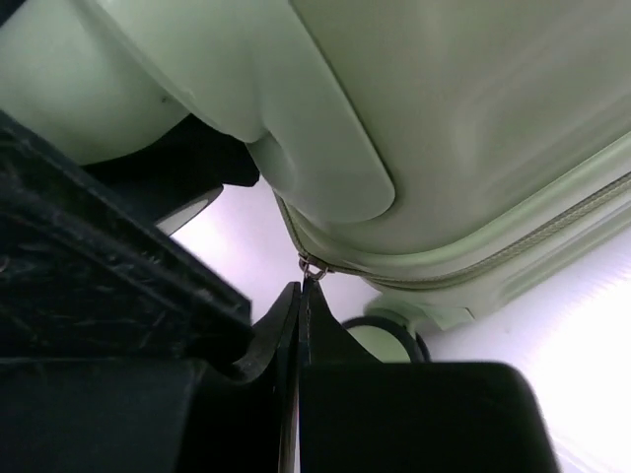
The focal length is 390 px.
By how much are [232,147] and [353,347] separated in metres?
0.075

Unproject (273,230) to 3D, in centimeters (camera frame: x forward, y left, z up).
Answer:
(31.0, 3.5, 0.7)

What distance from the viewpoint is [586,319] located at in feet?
0.647

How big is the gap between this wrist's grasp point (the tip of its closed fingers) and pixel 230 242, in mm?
190

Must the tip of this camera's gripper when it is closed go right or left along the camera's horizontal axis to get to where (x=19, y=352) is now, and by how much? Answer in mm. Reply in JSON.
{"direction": "left", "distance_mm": 41}

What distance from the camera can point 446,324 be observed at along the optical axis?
0.725 ft

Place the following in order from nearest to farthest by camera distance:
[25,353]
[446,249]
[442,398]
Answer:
[442,398], [25,353], [446,249]

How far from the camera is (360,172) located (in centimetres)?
8.4

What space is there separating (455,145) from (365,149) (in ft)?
0.074

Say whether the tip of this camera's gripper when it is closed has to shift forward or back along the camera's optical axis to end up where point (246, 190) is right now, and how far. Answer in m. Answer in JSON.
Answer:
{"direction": "forward", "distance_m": 0.189}

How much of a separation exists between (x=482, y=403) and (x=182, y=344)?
0.159 feet

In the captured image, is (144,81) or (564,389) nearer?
(144,81)

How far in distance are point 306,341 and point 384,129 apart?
48mm

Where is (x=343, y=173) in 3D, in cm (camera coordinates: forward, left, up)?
(8.4, -0.6, 1.4)

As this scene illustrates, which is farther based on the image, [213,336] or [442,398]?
[213,336]

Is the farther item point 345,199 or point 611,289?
point 611,289

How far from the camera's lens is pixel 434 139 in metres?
0.083

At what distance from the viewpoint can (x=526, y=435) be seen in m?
0.030

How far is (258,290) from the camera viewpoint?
0.971ft

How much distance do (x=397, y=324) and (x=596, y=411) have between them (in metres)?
0.101

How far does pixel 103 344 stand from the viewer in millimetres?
61

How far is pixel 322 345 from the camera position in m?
0.085

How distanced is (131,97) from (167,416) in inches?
2.87

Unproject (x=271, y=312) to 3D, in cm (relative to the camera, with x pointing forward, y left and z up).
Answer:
(10.9, 1.3, -2.1)

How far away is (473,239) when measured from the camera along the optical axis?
0.111 meters

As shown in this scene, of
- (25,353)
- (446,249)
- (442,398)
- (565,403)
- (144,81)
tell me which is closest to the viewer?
(442,398)

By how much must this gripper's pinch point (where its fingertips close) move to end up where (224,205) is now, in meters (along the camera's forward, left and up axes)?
(0.195, 0.077, 0.049)
